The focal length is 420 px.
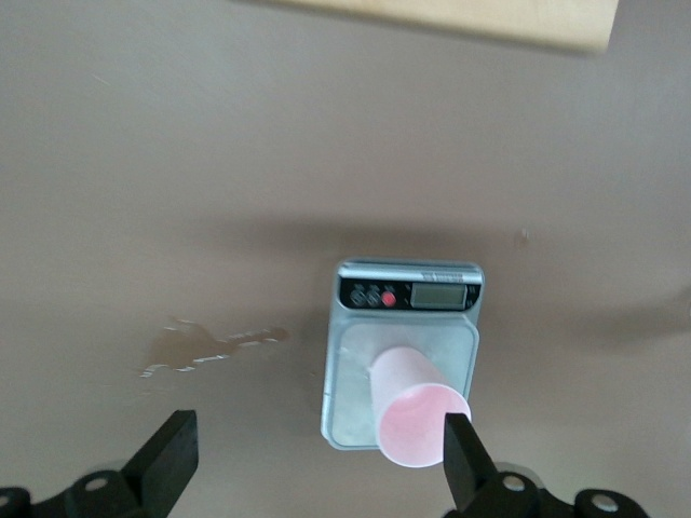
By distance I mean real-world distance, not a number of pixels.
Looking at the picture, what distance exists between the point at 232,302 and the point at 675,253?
1.567 feet

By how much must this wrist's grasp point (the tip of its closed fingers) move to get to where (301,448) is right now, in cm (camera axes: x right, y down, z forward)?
(-4.2, 14.3, 30.0)

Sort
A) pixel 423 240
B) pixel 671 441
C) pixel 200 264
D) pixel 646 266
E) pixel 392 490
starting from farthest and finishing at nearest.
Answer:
1. pixel 671 441
2. pixel 392 490
3. pixel 646 266
4. pixel 423 240
5. pixel 200 264

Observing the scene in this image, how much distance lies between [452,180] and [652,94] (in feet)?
0.692

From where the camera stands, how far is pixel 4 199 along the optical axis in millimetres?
343

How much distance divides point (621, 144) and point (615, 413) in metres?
0.330

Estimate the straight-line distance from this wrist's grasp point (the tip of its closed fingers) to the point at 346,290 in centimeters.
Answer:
23.2

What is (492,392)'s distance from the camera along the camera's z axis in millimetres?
479

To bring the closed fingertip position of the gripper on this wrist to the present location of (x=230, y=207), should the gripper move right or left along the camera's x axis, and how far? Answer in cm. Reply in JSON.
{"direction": "left", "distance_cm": 9.5}

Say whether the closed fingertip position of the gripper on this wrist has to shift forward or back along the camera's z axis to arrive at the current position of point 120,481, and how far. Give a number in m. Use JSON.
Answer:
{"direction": "back", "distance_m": 0.059}

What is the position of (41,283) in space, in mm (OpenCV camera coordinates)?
(-272, 17, 368)

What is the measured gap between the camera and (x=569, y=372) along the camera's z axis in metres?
0.487

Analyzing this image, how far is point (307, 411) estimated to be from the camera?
0.451 m

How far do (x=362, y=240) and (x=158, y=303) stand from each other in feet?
0.658

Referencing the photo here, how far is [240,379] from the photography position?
42.7cm

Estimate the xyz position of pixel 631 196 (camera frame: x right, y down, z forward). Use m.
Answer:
(0.292, -0.069, 0.429)

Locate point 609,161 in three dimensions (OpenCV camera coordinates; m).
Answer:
(0.260, -0.102, 0.413)

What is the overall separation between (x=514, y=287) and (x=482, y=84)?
8.10 inches

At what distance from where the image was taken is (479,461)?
0.116m

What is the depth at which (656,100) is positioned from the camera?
401mm

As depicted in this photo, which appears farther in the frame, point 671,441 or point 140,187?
point 671,441

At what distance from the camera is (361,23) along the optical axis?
1.123 ft

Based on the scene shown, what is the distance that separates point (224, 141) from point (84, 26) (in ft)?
0.419

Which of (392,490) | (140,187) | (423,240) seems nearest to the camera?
(140,187)

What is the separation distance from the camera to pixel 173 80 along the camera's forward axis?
0.335m

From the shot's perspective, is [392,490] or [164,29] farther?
[392,490]

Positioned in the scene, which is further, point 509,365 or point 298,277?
point 509,365
